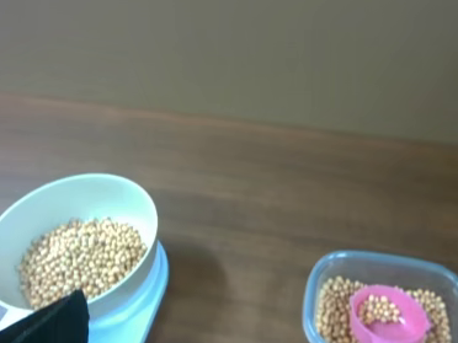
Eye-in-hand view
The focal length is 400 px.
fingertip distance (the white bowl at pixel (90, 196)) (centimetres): 43.1
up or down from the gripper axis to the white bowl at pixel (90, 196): down
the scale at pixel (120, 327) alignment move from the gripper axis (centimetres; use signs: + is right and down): -16.9, 24.7
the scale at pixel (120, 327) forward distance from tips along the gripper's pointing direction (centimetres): 23.4
